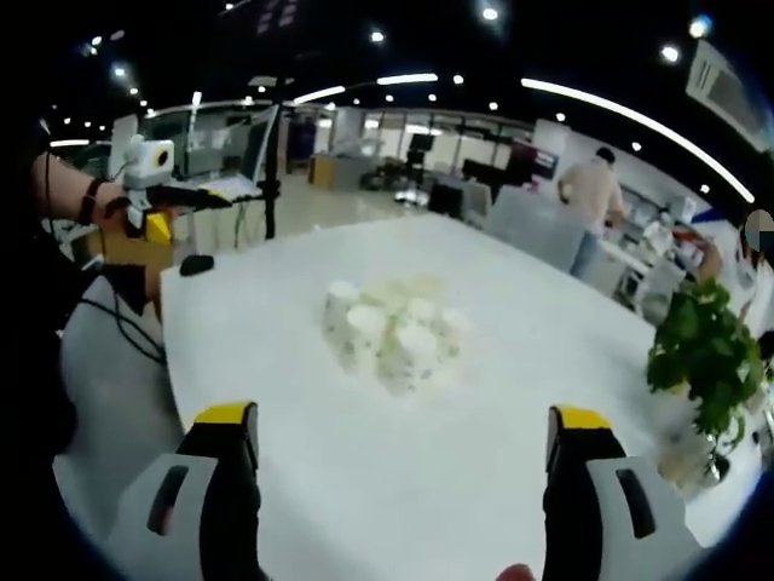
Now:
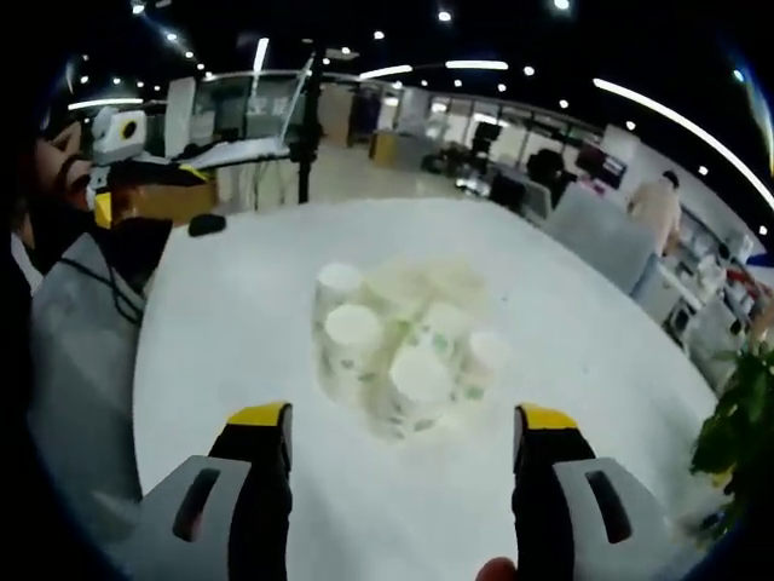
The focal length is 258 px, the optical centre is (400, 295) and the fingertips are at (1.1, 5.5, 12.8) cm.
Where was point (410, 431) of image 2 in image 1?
[418, 380]
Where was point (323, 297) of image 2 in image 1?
[334, 305]
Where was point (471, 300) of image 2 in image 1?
[436, 293]
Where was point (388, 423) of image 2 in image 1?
[401, 377]
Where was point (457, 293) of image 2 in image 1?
[425, 290]
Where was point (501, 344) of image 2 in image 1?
[464, 317]
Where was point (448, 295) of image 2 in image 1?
[418, 293]
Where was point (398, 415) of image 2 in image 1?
[409, 369]
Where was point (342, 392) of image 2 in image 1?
[362, 367]
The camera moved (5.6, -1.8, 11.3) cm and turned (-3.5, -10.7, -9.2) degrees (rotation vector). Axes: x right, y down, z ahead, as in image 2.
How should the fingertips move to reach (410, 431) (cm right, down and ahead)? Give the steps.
Match in image 1: (418, 380)
Lens distortion: too large to triangulate
Estimated depth ≈ 19.4 cm
Right of the camera ≈ 0.8 cm
Down from the camera ≈ 11.4 cm
Offset = (right, down, depth) − fingertips = (0.8, 11.4, 19.4) − (1.1, 5.5, 12.8) = (-0.3, 5.9, 6.6) cm
Is that point where the fingertips would close? no
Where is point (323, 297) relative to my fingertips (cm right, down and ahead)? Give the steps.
Match in image 1: (334, 305)
Lens distortion: small
Corrected for the turn = (334, 305) rotated by (3.5, 10.7, 9.2) degrees = (384, 283)
Shift in x = 384 − 323 = 61 px
Pixels from centre = 384 − 400 = -16 px
Depth = (focal length × move right − pixels from centre × move ahead) / shift = (258 × 5.6 − (-16) × 11.3) / 61 = (1444.8 − (-180.8)) / 61 = 1625.6 / 61 = 26.6 cm
Right of the camera ≈ -8.2 cm
Down from the camera ≈ 0.2 cm
Offset = (right, down, depth) − fingertips = (-8.2, 0.2, 26.6) − (1.1, 5.5, 12.8) = (-9.3, -5.3, 13.8) cm
Is that point where the fingertips would close? no
